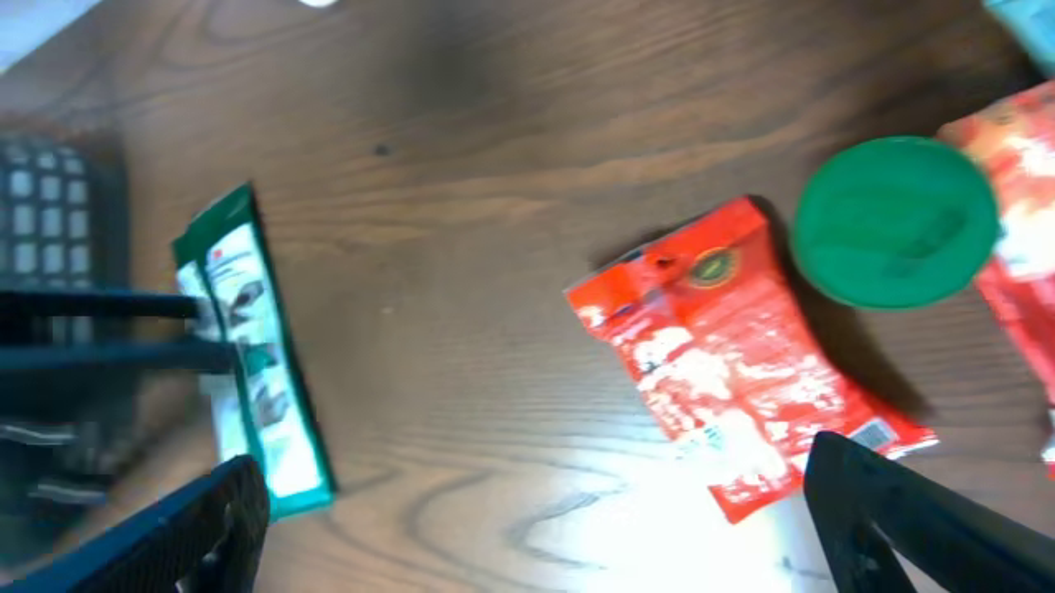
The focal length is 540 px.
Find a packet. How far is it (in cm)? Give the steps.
Pixel: (261, 419)
Opposite edges: (204, 211), (288, 514)
Apparent span = sqrt((288 - 204)^2 + (514 - 211)^2) = 314 px
Real span ≈ 29.9 cm
Depth = focal length * real span / apparent span = 540 * 29.9 / 314 = 51.4 cm
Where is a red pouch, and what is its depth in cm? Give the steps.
Pixel: (689, 305)
Opposite edges: (665, 430), (805, 326)
Apparent span = sqrt((805 - 665)^2 + (430 - 326)^2) = 174 px
Real span ≈ 9.0 cm
Depth = focal length * real span / apparent span = 540 * 9.0 / 174 = 27.9 cm
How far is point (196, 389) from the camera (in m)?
0.54
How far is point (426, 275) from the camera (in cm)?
40.5
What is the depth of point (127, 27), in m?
0.59
